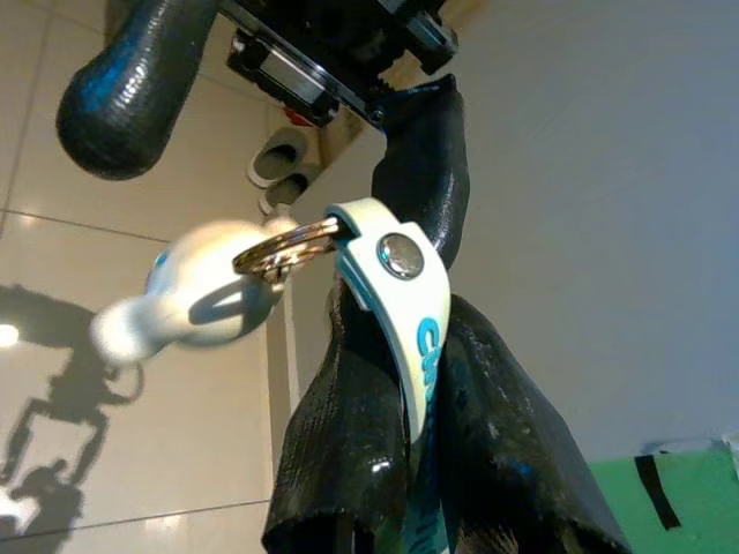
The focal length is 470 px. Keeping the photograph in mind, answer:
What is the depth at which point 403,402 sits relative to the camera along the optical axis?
2.61 inches

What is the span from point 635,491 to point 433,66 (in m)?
0.461

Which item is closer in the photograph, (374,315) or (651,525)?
(374,315)

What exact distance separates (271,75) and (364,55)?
28 millimetres

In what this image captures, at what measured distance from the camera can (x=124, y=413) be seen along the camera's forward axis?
816 mm

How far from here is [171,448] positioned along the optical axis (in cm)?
84.0

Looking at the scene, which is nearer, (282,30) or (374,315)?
(374,315)

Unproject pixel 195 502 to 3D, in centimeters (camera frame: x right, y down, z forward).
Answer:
(-31.1, 41.7, 83.2)

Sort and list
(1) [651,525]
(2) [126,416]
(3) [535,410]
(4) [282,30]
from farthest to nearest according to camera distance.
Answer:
(2) [126,416] → (1) [651,525] → (4) [282,30] → (3) [535,410]

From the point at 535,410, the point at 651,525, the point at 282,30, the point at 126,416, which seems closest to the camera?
the point at 535,410

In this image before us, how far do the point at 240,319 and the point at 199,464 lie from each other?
0.893m

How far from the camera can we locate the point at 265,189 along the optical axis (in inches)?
47.17

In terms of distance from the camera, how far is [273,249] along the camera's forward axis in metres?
0.079

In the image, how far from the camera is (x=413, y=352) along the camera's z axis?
2.60 inches

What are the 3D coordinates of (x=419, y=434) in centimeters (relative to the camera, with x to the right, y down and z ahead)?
(0.8, 2.4, 6.8)

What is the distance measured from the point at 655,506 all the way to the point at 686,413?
0.293 feet

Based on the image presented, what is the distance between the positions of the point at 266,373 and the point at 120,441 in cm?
29.9

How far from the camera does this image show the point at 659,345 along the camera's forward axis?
443mm

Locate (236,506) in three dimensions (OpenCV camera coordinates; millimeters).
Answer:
(-248, 441, 866)

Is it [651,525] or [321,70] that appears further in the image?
[651,525]

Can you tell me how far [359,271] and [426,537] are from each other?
1.74 inches

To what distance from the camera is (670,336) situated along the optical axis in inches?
17.25

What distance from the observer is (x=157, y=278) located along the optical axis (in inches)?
3.43
